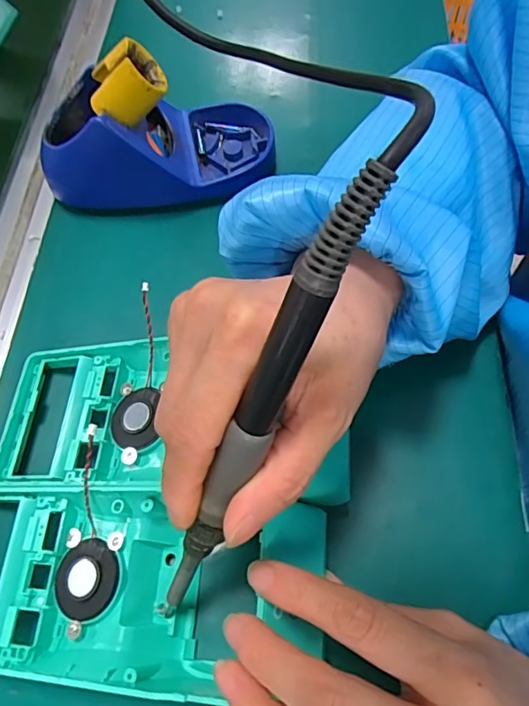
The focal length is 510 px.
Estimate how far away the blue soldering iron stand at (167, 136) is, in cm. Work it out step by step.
Edges: (42, 134), (274, 134)
True span ≈ 15.4 cm
Span in pixels = 274 - 42 = 232 px
Depth = focal length × true span / span in pixels = 510 × 15.4 / 232 = 33.9 cm
